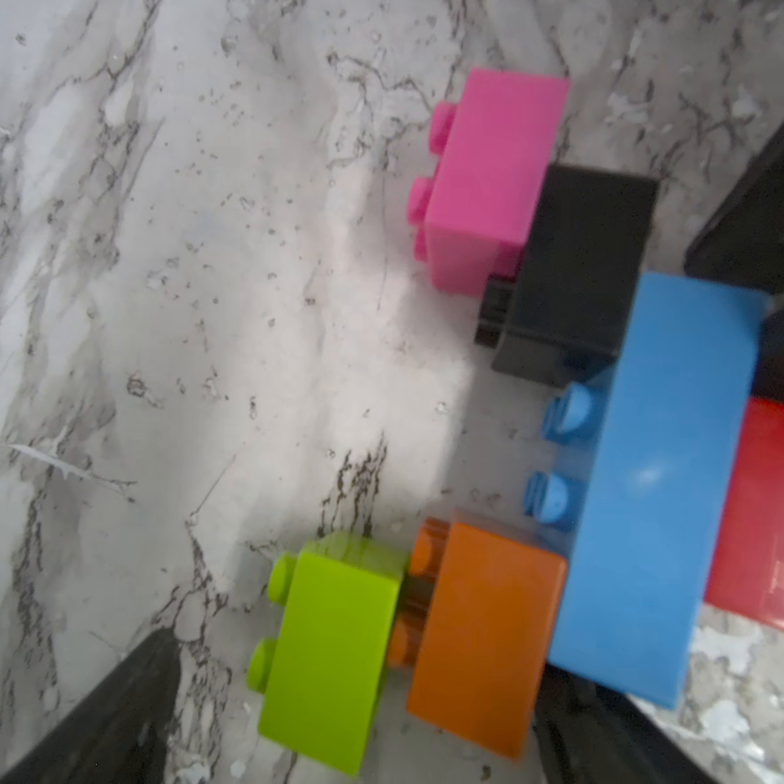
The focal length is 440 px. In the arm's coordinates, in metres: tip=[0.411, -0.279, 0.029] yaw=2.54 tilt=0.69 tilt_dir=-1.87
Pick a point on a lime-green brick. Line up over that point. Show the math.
Lime-green brick: pixel (338, 583)
Where the gripper would land: (351, 648)
Error right in the picture ~ 0.002 m
Error up in the picture ~ 0.016 m
Picture right, in the arm's axes = (cos(yaw), sin(yaw)) = (cos(2.54), sin(2.54)) = (-0.824, 0.566)
Picture up, in the arm's axes = (-sin(yaw), cos(yaw)) = (-0.566, -0.824)
Move = error right * picture right + error up * picture up = 0.002 * (-0.824, 0.566) + 0.016 * (-0.566, -0.824) = (-0.011, -0.012) m
New position = tip + move = (0.411, -0.279) + (-0.011, -0.012) = (0.400, -0.291) m
Distance to move = sqrt((-0.011)**2 + (-0.012)**2) = 0.016 m
Lined up before moving (within 0.02 m)? 0.016 < 0.02, so yes
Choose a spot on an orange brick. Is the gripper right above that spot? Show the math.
Orange brick: pixel (499, 575)
Where the gripper would land: (351, 648)
Error right in the picture ~ 0.030 m
Error up in the picture ~ 0.018 m
Picture right, in the arm's axes = (cos(yaw), sin(yaw)) = (cos(2.54), sin(2.54)) = (-0.824, 0.566)
Picture up, in the arm's axes = (-sin(yaw), cos(yaw)) = (-0.566, -0.824)
Move = error right * picture right + error up * picture up = 0.030 * (-0.824, 0.566) + 0.018 * (-0.566, -0.824) = (-0.035, 0.002) m
New position = tip + move = (0.411, -0.279) + (-0.035, 0.002) = (0.376, -0.277) m
Distance to move = sqrt((-0.035)**2 + 0.002**2) = 0.035 m
Lined up (within 0.02 m)? 0.035 >= 0.02, so no
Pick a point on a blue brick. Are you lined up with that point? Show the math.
Blue brick: pixel (643, 464)
Where the gripper would land: (351, 648)
Error right in the picture ~ 0.053 m
Error up in the picture ~ 0.035 m
Picture right, in the arm's axes = (cos(yaw), sin(yaw)) = (cos(2.54), sin(2.54)) = (-0.824, 0.566)
Picture up, in the arm's axes = (-sin(yaw), cos(yaw)) = (-0.566, -0.824)
Move = error right * picture right + error up * picture up = 0.053 * (-0.824, 0.566) + 0.035 * (-0.566, -0.824) = (-0.063, 0.001) m
New position = tip + move = (0.411, -0.279) + (-0.063, 0.001) = (0.348, -0.278) m
Distance to move = sqrt((-0.063)**2 + 0.001**2) = 0.063 m
Lined up (within 0.02 m)? 0.063 >= 0.02, so no
